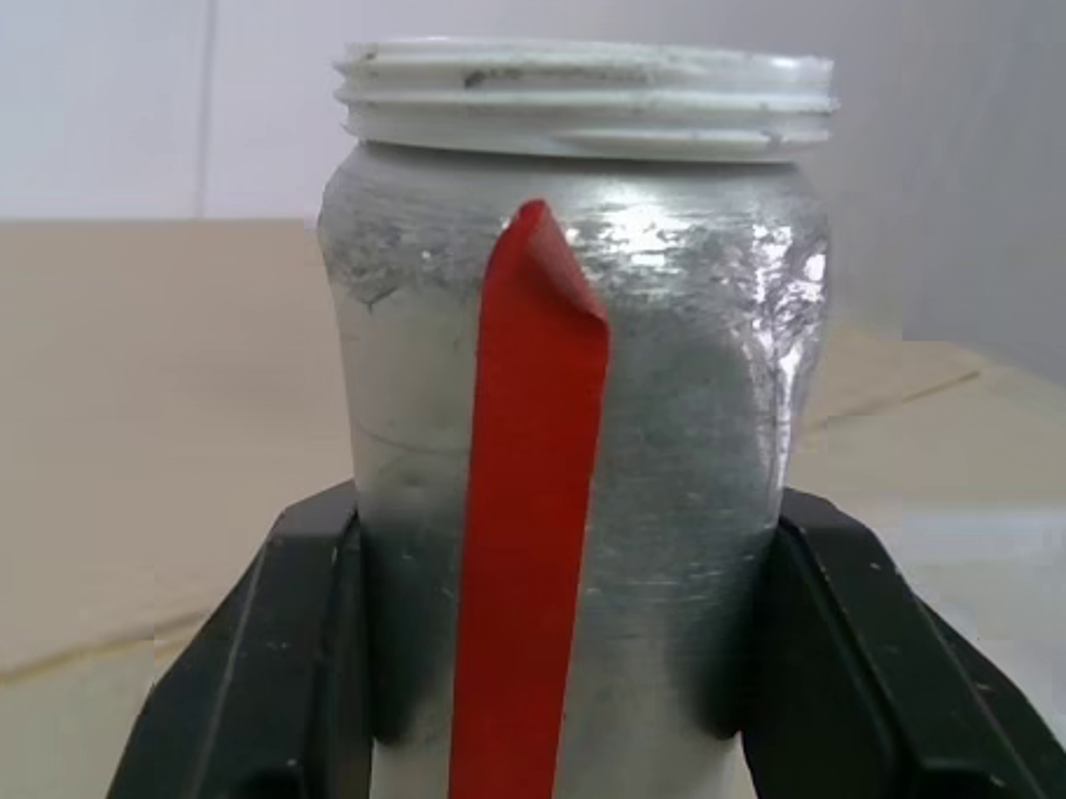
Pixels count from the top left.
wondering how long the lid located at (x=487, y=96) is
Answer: Best guess, 38 millimetres.
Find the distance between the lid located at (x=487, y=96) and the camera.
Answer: Roughly 65 millimetres.
